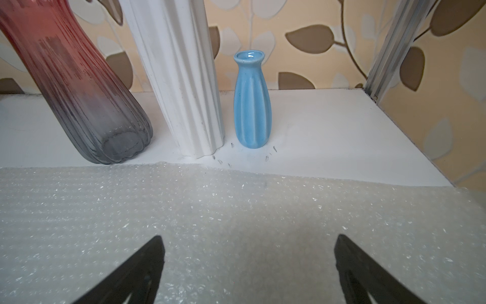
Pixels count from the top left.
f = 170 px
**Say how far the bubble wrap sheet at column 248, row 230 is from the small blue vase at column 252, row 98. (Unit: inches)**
6.1 inches.

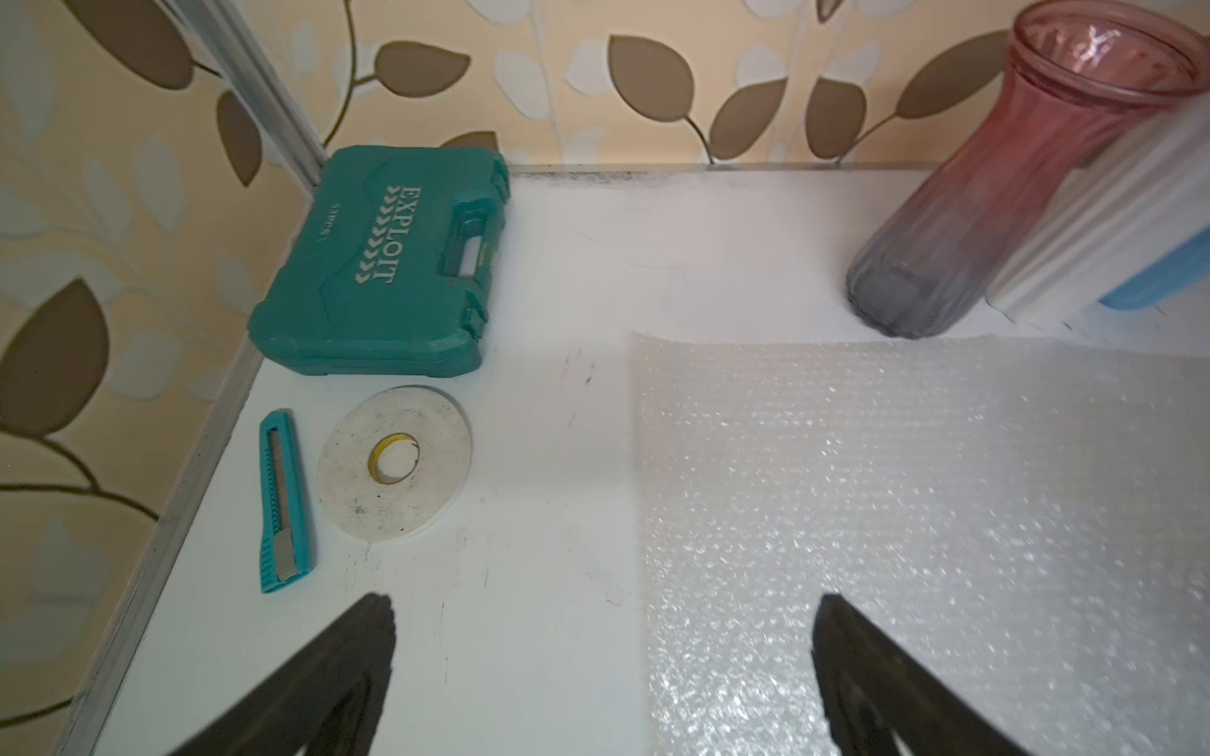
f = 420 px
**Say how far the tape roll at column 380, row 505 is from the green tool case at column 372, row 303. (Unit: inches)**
6.3 inches.

